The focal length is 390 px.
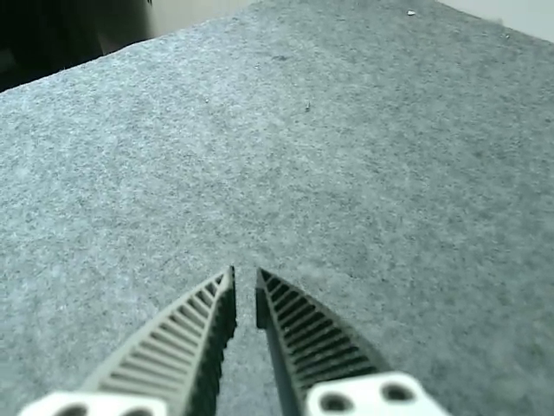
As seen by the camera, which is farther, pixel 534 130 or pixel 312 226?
pixel 534 130

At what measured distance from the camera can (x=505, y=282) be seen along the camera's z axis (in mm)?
204

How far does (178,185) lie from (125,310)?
88 mm

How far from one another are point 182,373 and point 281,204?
0.526 feet

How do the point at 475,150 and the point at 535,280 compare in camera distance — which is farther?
the point at 475,150

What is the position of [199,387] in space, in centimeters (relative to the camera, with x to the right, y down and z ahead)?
(-1.7, 4.0, 8.8)

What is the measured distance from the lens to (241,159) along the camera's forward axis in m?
0.269

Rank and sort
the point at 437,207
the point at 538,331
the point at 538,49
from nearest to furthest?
the point at 538,331, the point at 437,207, the point at 538,49

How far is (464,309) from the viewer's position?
0.640ft

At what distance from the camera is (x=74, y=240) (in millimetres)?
229

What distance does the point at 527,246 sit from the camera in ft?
0.717

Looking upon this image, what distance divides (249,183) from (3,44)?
0.974 meters

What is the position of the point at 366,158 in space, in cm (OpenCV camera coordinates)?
(6.2, -3.5, 26.7)

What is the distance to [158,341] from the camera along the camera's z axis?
9.8 centimetres

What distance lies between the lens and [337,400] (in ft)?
0.244

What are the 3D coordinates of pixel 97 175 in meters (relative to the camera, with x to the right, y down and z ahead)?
(-0.121, -0.023, 0.265)

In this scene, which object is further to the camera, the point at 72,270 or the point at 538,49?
the point at 538,49

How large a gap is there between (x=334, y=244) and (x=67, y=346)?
0.475 feet

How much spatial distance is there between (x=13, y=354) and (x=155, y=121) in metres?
0.181

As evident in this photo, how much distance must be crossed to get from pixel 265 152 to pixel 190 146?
0.180 feet

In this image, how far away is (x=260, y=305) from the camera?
0.118 m

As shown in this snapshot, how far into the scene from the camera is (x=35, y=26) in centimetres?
88.4

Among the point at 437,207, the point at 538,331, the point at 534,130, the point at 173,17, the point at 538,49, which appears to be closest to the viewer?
the point at 538,331
